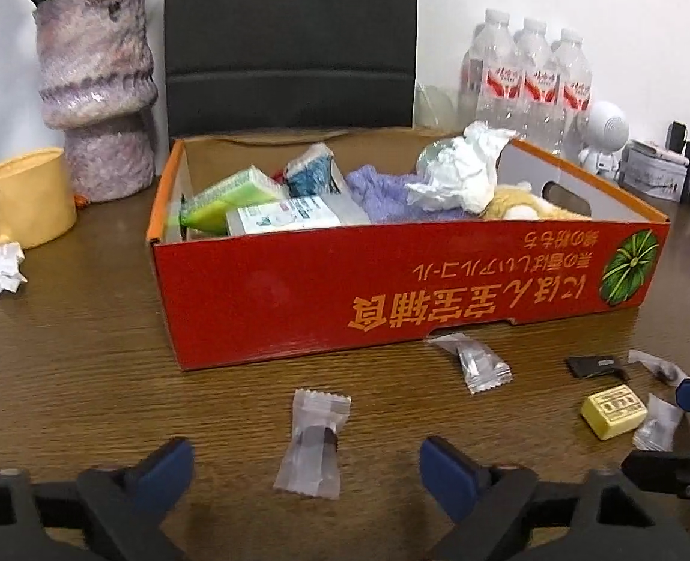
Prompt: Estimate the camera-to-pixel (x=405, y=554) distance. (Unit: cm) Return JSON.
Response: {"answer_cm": 13.3}

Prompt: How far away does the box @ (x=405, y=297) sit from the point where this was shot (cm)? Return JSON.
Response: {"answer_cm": 22.0}

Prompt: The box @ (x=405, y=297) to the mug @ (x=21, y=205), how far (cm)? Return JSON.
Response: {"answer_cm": 34.2}

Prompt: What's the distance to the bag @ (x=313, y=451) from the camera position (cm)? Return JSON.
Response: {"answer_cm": 16.2}

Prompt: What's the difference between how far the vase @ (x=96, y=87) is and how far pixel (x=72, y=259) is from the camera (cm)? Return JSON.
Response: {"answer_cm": 5.1}

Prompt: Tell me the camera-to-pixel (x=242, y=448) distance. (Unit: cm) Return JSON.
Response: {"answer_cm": 17.2}

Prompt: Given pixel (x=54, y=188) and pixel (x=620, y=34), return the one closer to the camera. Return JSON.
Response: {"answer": "pixel (x=54, y=188)"}

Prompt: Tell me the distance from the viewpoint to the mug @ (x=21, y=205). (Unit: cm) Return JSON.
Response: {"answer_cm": 32.2}

